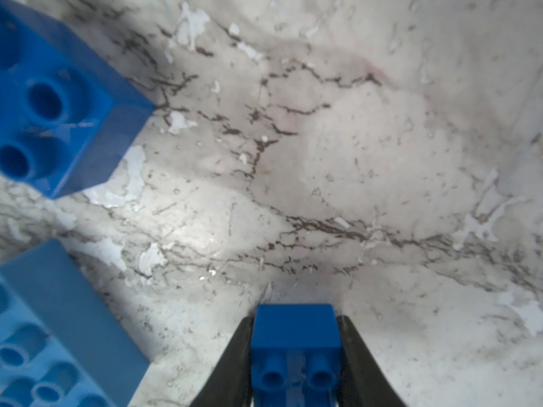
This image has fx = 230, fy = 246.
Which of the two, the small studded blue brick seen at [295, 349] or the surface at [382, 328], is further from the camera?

surface at [382, 328]

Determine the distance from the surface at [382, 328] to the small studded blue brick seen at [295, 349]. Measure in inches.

1.9

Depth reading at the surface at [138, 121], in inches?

2.8

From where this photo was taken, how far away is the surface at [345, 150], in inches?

3.0

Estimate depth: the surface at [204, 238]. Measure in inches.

3.5

